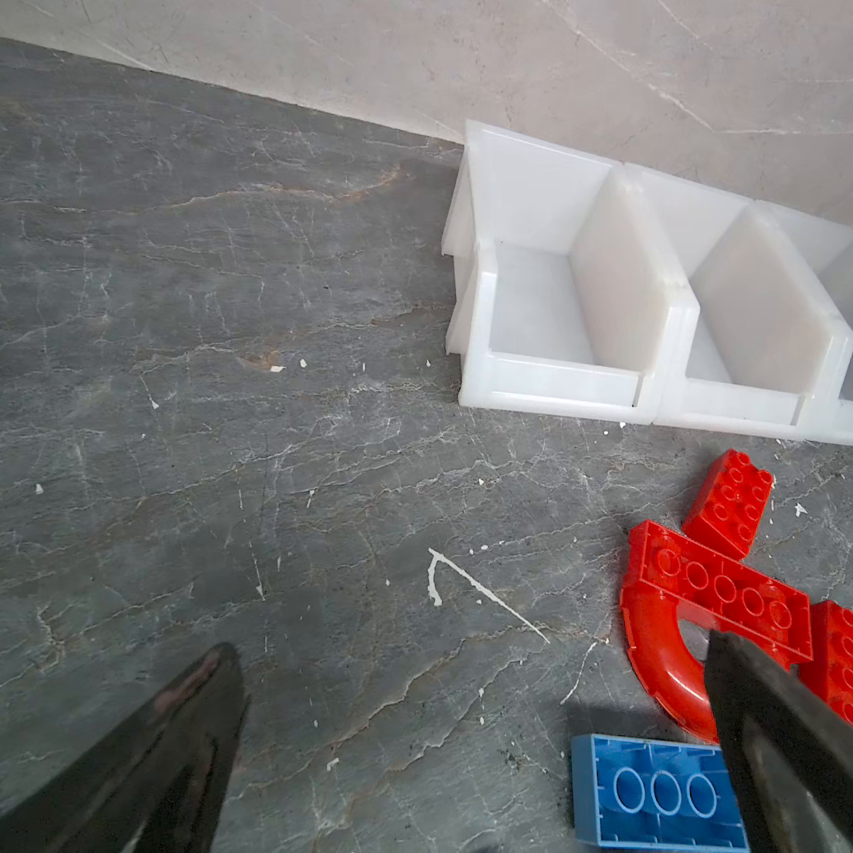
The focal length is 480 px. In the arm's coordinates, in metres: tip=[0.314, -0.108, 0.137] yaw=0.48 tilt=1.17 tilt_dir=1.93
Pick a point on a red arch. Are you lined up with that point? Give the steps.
Red arch: at (657, 665)
Going straight down, the gripper lands at: (393, 755)
Gap right in the picture ≈ 0.120 m
Gap up in the picture ≈ 0.033 m
Picture right, in the arm's axes = (cos(yaw), sin(yaw)) = (cos(0.48), sin(0.48)) = (0.887, 0.462)
Picture up, in the arm's axes = (-sin(yaw), cos(yaw)) = (-0.462, 0.887)
Move = gap right · picture right + gap up · picture up = 0.120 · (0.887, 0.462) + 0.033 · (-0.462, 0.887) = (0.091, 0.085) m
Target = tip + move = (0.314, -0.108) + (0.091, 0.085) = (0.405, -0.023) m
Distance to move = √(0.091² + 0.085²) = 0.125 m
Lined up (within 0.02 m)? 0.125 ≥ 0.02, so no
